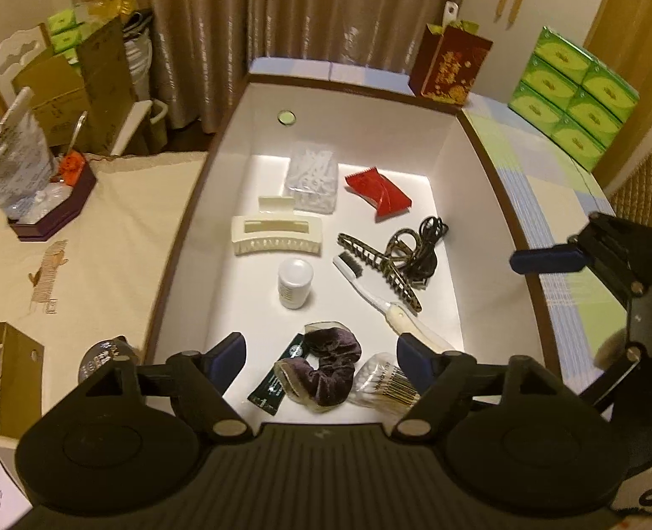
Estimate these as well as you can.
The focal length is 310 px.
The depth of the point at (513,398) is 0.064 metres.
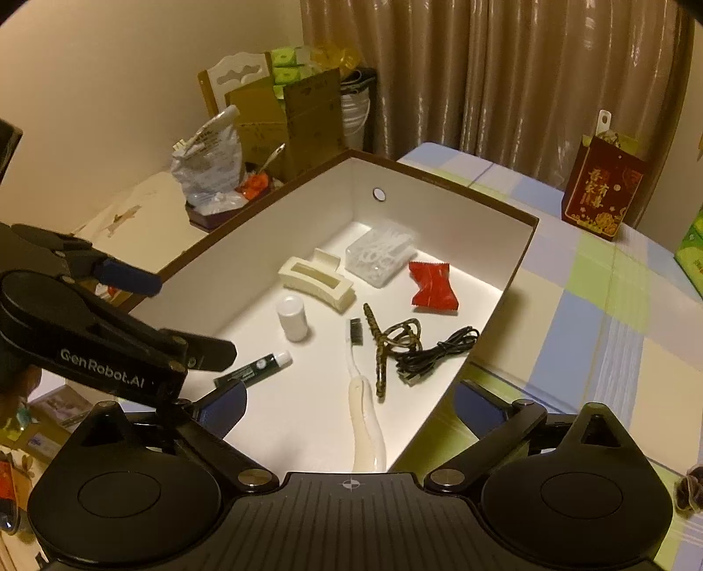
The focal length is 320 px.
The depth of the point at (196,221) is 0.961 metres.
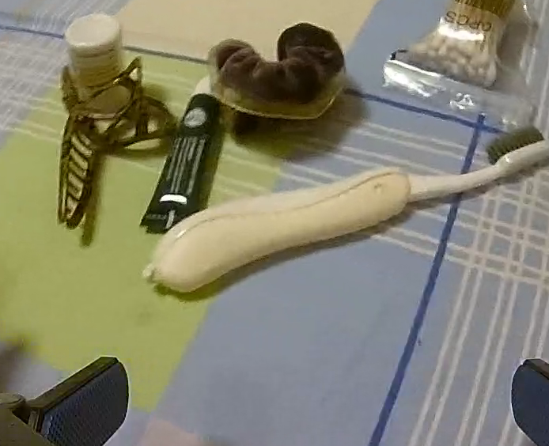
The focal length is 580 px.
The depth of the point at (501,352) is 0.201 metres.
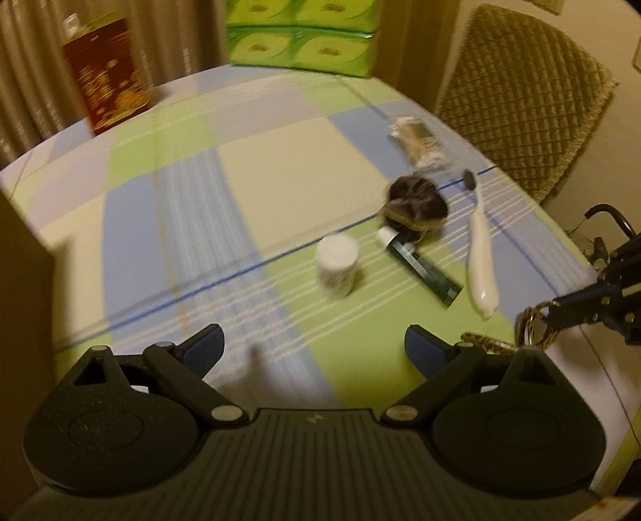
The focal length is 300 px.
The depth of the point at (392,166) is 0.305 metres.
